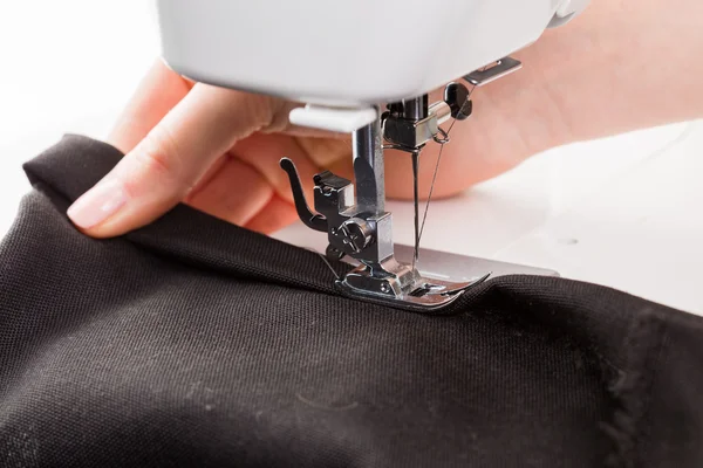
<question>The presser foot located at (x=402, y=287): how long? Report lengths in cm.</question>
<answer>3.2 centimetres</answer>
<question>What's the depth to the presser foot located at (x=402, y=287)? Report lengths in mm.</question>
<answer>291 millimetres</answer>
